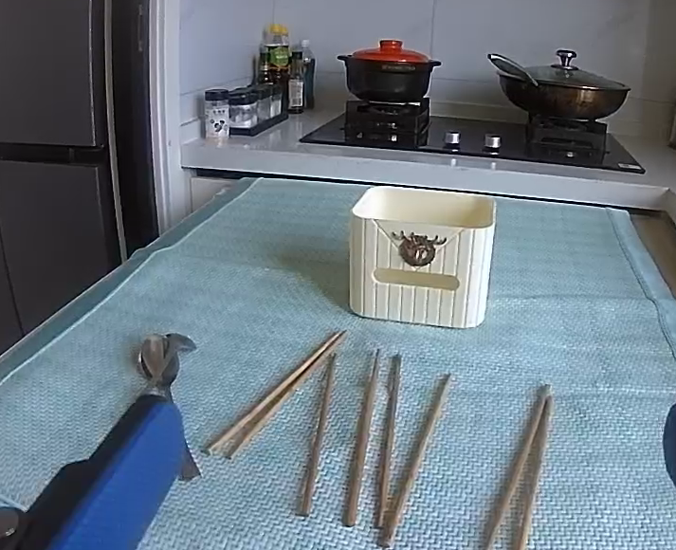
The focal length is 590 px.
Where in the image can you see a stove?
(479,138)

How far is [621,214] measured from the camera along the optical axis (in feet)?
3.299

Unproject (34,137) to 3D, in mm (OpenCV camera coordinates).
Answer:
(-771, -322, 1291)

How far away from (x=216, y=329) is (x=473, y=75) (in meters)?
1.213

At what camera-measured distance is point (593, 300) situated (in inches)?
28.29

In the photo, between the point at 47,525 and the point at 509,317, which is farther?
the point at 509,317

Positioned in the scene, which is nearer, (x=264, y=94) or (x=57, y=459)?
(x=57, y=459)

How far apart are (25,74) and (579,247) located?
1.300 metres

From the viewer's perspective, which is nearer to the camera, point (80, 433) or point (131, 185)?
point (80, 433)

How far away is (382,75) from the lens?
1.304 metres

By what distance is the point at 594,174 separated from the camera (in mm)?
1078

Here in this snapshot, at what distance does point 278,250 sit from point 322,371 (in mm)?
320

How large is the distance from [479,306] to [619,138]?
1.063 m

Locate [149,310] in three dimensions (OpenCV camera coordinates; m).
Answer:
(-0.236, 0.047, 0.702)

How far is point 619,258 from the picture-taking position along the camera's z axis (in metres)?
0.849

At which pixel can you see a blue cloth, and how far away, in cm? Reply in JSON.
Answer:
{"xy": [261, 271], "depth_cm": 80.6}

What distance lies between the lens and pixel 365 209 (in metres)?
0.713

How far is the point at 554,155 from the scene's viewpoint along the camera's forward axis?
118.7cm

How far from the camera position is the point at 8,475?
426 mm
